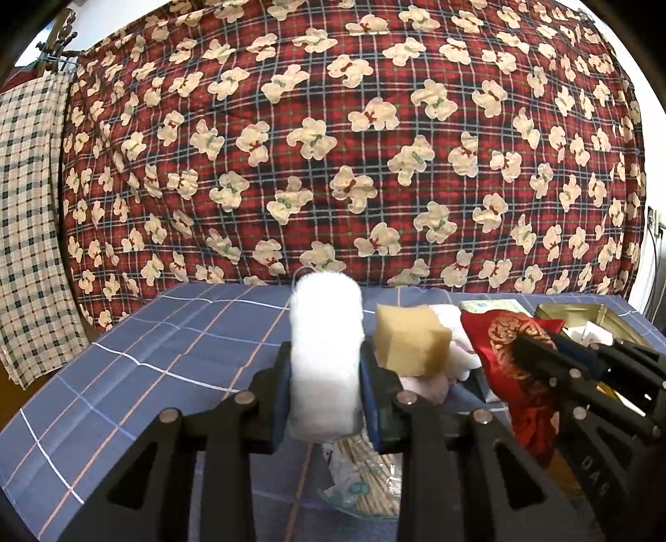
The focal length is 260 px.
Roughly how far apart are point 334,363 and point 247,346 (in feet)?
0.738

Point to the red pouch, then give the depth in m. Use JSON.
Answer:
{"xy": [507, 355], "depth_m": 0.118}

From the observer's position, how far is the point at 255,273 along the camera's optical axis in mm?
478

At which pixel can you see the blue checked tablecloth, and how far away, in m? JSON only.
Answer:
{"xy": [167, 350], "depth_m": 0.272}

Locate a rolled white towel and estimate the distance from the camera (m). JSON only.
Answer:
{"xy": [326, 355], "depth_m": 0.099}

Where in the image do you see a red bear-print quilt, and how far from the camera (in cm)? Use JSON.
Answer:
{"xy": [354, 146], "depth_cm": 34.2}

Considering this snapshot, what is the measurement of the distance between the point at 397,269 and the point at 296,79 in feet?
1.197

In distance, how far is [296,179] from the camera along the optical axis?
0.375 meters

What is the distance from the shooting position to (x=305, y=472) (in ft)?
0.476

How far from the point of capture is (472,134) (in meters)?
0.308

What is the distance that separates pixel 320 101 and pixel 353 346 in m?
0.375

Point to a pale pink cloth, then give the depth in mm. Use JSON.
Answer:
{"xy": [425, 382], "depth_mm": 192}

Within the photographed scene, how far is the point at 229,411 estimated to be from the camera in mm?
70

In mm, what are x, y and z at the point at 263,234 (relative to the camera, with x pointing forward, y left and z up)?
(421, 106, 87)

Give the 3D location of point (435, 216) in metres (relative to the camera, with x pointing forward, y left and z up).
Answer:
(0.377, -0.179, 0.112)

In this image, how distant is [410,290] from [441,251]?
0.292 ft

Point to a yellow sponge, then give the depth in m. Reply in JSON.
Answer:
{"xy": [410, 340], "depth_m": 0.185}

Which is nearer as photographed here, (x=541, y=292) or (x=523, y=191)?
(x=523, y=191)

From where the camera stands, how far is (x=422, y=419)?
2.61 inches

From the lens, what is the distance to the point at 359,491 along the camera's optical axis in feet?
0.365

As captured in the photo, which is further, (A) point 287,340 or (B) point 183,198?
(B) point 183,198

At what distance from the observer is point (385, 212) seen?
0.385 m
